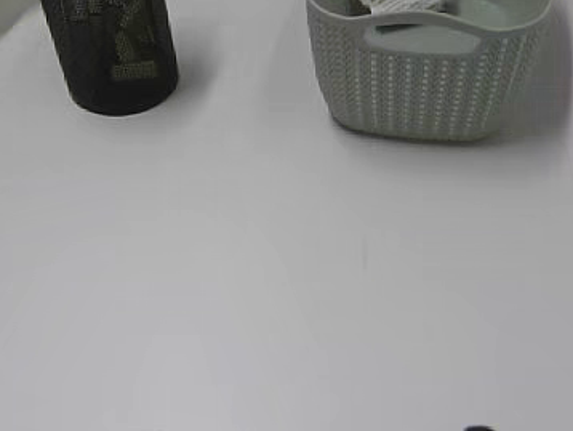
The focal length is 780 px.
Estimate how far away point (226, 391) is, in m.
0.403
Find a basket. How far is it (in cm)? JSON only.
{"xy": [407, 74], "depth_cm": 46.8}
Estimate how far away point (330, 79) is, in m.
0.496
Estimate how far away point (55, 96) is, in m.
0.555
